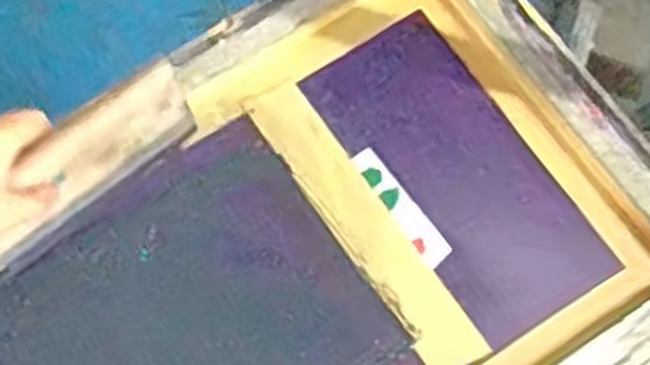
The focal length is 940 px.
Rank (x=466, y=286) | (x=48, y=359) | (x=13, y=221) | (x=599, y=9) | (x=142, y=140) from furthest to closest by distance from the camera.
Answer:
(x=599, y=9)
(x=466, y=286)
(x=48, y=359)
(x=142, y=140)
(x=13, y=221)

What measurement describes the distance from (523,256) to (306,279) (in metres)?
0.18

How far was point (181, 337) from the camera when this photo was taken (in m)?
0.73

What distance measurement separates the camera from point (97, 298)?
0.73 m

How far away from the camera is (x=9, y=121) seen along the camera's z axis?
1.830ft

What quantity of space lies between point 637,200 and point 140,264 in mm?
384

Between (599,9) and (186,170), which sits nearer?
(186,170)

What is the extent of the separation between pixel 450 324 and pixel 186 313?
20.1 centimetres

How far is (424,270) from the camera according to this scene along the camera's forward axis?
0.74m

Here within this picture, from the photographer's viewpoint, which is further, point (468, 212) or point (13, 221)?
point (468, 212)

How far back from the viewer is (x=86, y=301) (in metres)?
0.72

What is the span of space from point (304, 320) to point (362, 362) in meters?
0.05

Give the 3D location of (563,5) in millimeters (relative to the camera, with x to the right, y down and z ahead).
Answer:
(346, -260, 1416)

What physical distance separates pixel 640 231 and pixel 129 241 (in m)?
0.39

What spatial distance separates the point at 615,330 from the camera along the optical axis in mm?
710

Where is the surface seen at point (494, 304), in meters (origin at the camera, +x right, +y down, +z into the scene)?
(0.134, 0.097, 0.783)

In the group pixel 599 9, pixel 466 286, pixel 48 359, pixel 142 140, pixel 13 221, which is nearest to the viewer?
pixel 13 221

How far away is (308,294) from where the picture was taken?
29.27 inches

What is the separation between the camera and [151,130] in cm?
63.4

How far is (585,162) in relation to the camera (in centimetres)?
76.3

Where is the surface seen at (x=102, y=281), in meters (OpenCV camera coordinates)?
(-0.174, 0.078, 0.729)

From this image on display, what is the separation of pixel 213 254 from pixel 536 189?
0.26 meters

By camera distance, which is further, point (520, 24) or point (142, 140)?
point (520, 24)
